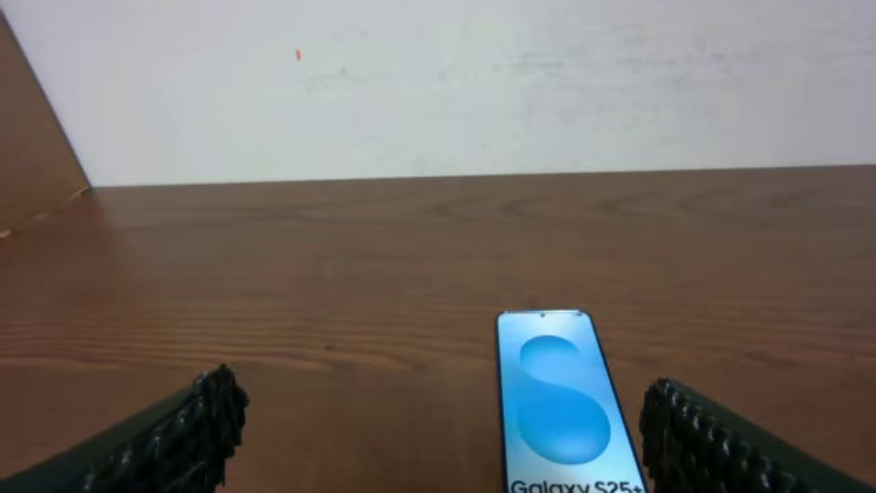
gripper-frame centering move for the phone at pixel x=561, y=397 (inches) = right by 3.0 and down by 5.4
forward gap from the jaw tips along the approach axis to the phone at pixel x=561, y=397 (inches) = 5.5
